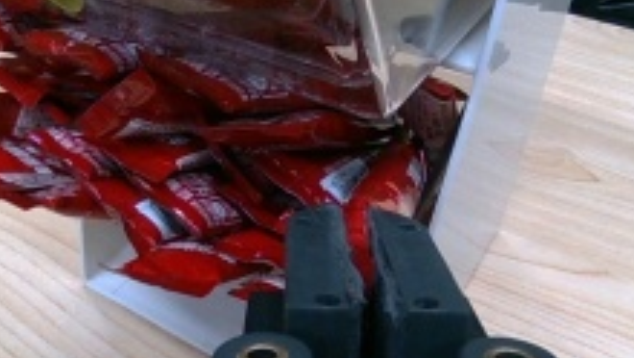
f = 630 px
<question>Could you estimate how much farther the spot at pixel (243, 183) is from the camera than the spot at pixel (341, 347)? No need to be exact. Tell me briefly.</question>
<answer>3 inches farther.</answer>
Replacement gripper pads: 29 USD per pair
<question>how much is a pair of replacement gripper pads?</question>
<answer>29 USD</answer>
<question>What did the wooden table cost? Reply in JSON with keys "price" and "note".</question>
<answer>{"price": null, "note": "can't tell the table's price from a photo"}</answer>
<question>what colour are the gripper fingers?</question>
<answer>Black, or very dark grey</answer>
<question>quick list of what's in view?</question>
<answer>A pile of shiny red packets, clear plastic packaging, a white box or tray, a dark two-finger gripper and a light wood surface.</answer>
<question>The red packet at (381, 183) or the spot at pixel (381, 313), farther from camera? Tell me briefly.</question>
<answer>The red packet at (381, 183) is further away.</answer>
